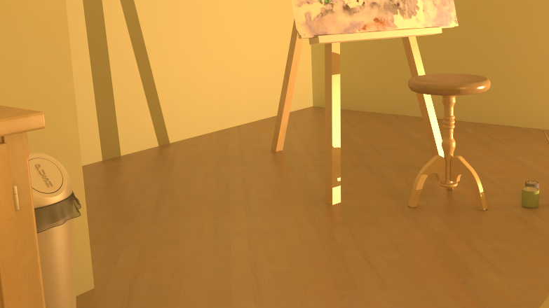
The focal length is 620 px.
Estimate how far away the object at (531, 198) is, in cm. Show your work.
Edges: (530, 186), (530, 208)
Real size ≈ 9.3 cm
Size in pixels = 208 − 186 = 22 px
Depth = focal length × real size ÷ size in pixels = 620 × 9.3 ÷ 22 = 262.1 cm
